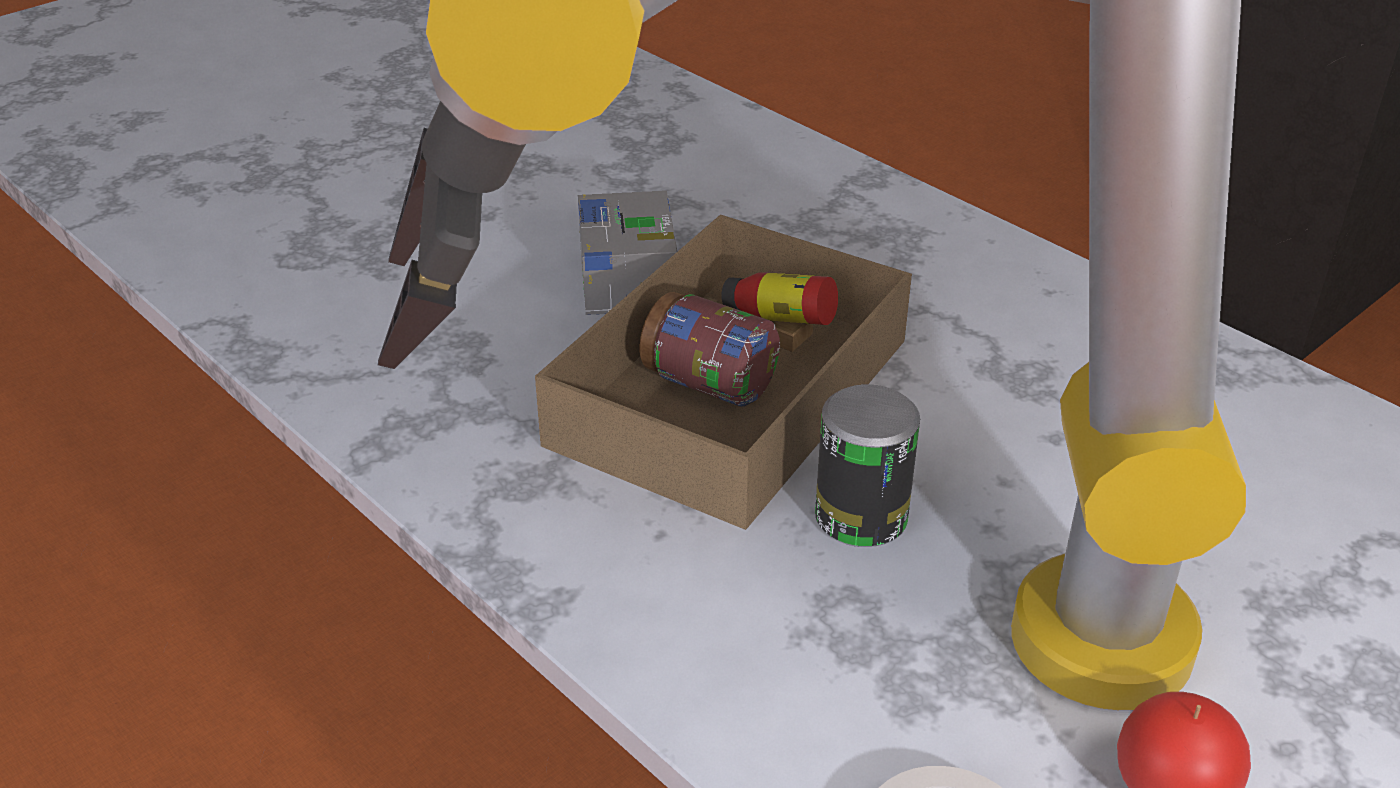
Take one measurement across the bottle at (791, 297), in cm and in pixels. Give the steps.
Actual size: about 10.8 cm
Opposite edges: (722, 293), (837, 301)
Size in pixels = sqrt((837 - 722)^2 + (301 - 293)^2) = 115 px
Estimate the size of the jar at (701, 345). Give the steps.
Actual size: about 11.9 cm
Opposite edges: (644, 326), (774, 370)
Size in pixels = sqrt((774 - 644)^2 + (370 - 326)^2) = 137 px
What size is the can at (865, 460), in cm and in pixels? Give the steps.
Actual size: about 12.6 cm
Opposite edges: (857, 546), (874, 385)
Size in pixels = sqrt((874 - 857)^2 + (546 - 385)^2) = 162 px
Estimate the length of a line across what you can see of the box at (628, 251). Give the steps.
Actual size: about 9.0 cm
Opposite edges: (581, 255), (676, 248)
Size in pixels = sqrt((676 - 581)^2 + (255 - 248)^2) = 95 px
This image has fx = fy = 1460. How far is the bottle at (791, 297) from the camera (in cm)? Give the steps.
Depth = focal length * actual size / size in pixels = 1460 * 10.8 / 115 = 137.1 cm
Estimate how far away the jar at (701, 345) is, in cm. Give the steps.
Depth = focal length * actual size / size in pixels = 1460 * 11.9 / 137 = 126.8 cm
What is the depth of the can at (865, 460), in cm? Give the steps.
Depth = focal length * actual size / size in pixels = 1460 * 12.6 / 162 = 113.6 cm
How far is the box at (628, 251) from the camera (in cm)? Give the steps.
Depth = focal length * actual size / size in pixels = 1460 * 9.0 / 95 = 138.3 cm
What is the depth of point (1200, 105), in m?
0.763
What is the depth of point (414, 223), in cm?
90.8
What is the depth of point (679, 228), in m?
1.520
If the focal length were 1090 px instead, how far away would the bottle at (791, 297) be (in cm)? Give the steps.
Depth = focal length * actual size / size in pixels = 1090 * 10.8 / 115 = 102.4 cm
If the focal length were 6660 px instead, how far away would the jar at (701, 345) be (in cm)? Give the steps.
Depth = focal length * actual size / size in pixels = 6660 * 11.9 / 137 = 578.5 cm
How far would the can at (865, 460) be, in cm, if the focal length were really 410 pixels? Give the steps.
Depth = focal length * actual size / size in pixels = 410 * 12.6 / 162 = 31.9 cm
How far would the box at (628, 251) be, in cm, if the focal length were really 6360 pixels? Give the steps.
Depth = focal length * actual size / size in pixels = 6360 * 9.0 / 95 = 602.5 cm
